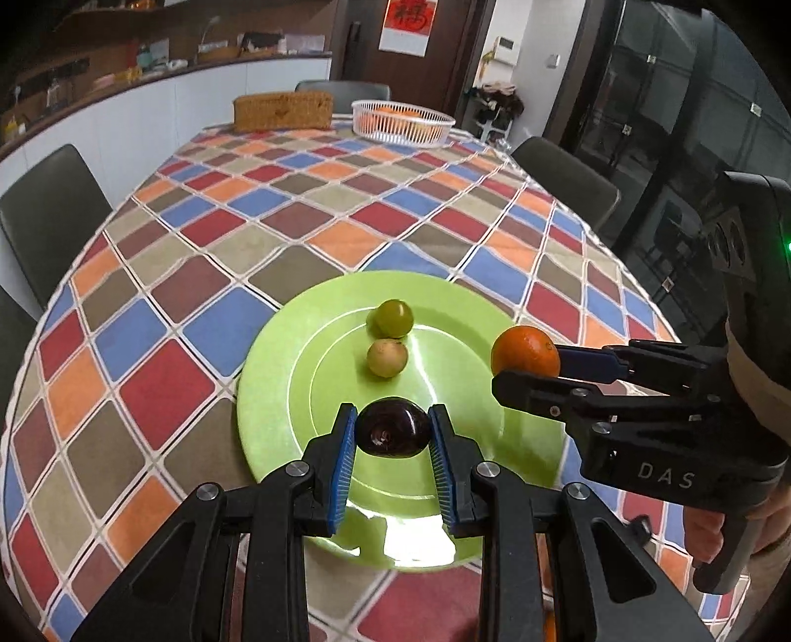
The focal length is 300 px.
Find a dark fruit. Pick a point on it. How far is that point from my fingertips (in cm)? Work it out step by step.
Where the fingertips would meet: at (391, 414), depth ≈ 13.1 cm
Dark fruit: at (391, 426), depth ≈ 10.5 cm
Ahead = object depth - fingertip depth = 10.5 - 13.1 = -2.6 cm
Right of the fingertips ≈ 0.0 cm
Down from the fingertips ≈ -0.2 cm
Total distance = sqrt(ahead^2 + right^2 + down^2) = sqrt((-2.6)^2 + 0.0^2 + (-0.2)^2) = 2.6 cm
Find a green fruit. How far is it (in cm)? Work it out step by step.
Location: (394, 319)
Edge pixels: (384, 302), (405, 335)
Apparent span = sqrt((405 - 384)^2 + (335 - 302)^2) = 39 px
Actual span ≈ 2.8 cm
Depth = focal length * actual span / apparent span = 300 * 2.8 / 39 = 21.5 cm
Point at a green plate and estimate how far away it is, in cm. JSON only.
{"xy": [306, 359], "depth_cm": 19.9}
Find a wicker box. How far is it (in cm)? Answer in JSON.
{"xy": [286, 110], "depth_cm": 56.0}
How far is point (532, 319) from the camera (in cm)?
28.4
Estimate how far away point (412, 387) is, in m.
0.21
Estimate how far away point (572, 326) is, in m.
0.29
